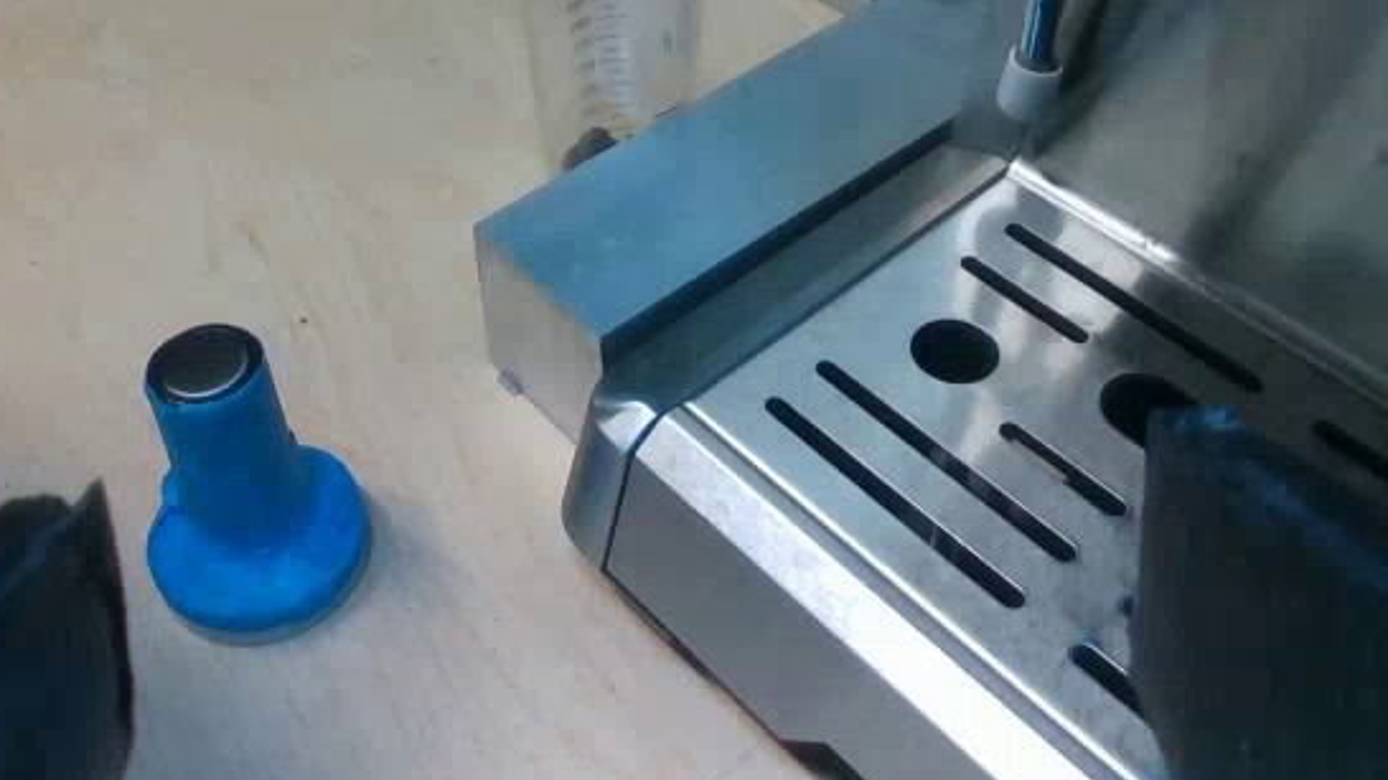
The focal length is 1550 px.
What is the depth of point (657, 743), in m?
0.335
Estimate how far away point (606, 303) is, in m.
0.359
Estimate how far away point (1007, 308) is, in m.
0.346
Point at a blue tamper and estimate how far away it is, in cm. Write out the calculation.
Pixel: (245, 486)
Endpoints: (161, 483), (354, 478)
Span in the image = √((354 − 161)² + (483 − 478)²) = 193 px
Real span ≈ 4.4 cm
Distance from the camera = focal length × real span ÷ span in the image = 1550 × 4.4 ÷ 193 = 35.3 cm
